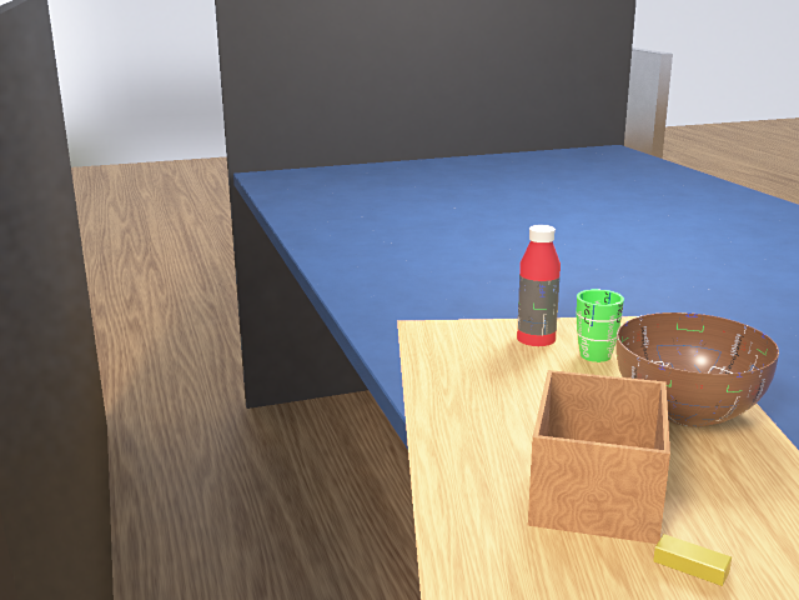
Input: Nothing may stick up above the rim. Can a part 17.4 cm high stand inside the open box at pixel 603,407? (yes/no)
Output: no
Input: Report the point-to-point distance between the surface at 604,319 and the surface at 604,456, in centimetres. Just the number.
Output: 33.9
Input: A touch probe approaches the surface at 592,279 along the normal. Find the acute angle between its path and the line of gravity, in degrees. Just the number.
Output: 0
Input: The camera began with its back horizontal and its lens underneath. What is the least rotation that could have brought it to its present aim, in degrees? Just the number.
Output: 69
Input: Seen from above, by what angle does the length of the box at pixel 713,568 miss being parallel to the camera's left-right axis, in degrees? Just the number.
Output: 34
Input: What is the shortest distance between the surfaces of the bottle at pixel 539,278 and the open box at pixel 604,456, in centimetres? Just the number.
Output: 24.7
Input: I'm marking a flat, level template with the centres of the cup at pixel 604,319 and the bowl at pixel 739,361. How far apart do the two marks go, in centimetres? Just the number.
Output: 16.1
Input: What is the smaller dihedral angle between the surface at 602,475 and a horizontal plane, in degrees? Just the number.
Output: 90
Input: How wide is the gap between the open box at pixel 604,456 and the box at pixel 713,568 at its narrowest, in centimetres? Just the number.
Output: 0.6
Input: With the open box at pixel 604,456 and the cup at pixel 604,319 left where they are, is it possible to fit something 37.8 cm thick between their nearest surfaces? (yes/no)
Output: no
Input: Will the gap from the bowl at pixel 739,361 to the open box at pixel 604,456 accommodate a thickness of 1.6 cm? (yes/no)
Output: yes
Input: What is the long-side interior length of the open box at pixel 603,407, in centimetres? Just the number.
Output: 12.2
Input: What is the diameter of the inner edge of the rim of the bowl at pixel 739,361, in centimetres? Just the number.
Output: 15.4
